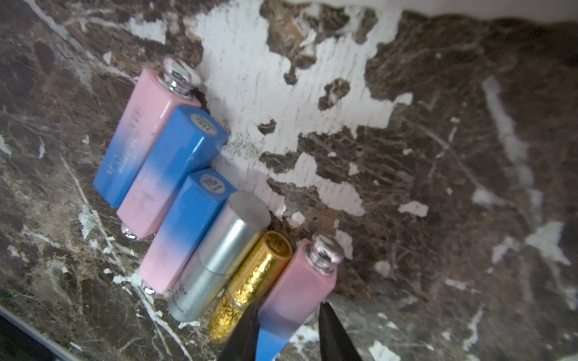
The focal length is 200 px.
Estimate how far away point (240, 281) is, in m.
0.101
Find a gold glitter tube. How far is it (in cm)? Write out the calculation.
Location: (259, 271)
Endpoints: (232, 278), (262, 298)
Apparent span = sqrt((262 - 232)^2 + (298 - 278)^2) = 36 px
Physical span ≈ 1.7 cm
Distance = focal length * physical span / apparent span = 200 * 1.7 / 36 = 9.4 cm
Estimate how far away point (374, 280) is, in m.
0.101
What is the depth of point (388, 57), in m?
0.080
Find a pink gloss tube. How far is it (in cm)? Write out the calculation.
Location: (306, 282)
Endpoints: (273, 287), (312, 312)
Apparent span = sqrt((312 - 273)^2 + (312 - 287)^2) = 46 px
Physical span ≈ 2.0 cm
Distance = focal length * physical span / apparent span = 200 * 2.0 / 46 = 8.7 cm
